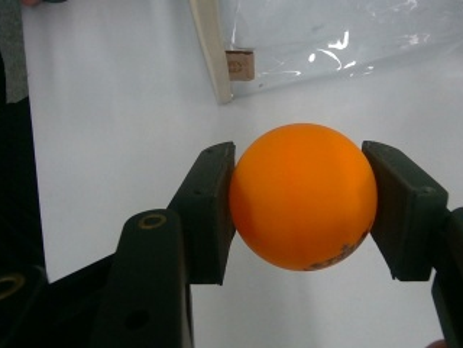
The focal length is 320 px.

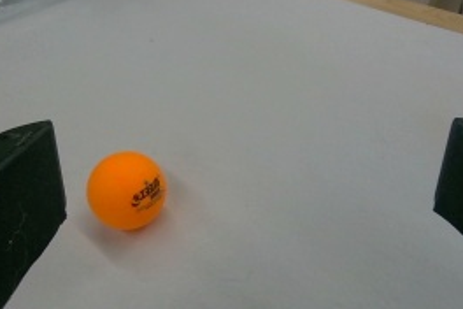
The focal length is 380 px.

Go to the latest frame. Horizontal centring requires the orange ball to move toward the right.
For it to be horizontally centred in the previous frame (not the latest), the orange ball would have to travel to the left.
